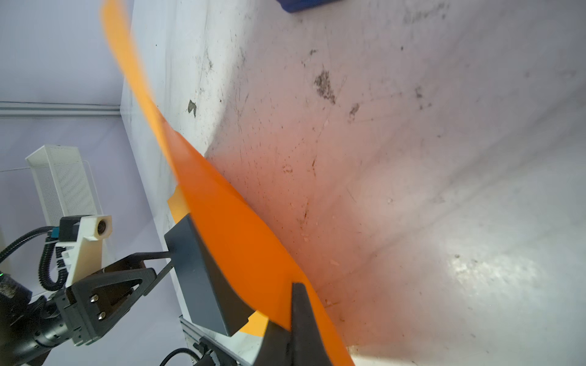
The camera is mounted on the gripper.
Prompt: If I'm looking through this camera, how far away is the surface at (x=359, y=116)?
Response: Roughly 15.5 centimeters.

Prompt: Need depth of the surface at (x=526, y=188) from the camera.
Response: Roughly 10.4 centimeters.

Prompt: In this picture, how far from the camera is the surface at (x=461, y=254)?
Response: Roughly 12.8 centimeters.

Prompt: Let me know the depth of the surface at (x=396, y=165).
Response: Roughly 14.3 centimeters.

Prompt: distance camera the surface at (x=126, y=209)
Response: Roughly 69.8 centimeters.

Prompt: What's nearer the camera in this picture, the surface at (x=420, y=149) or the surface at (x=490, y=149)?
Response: The surface at (x=490, y=149).

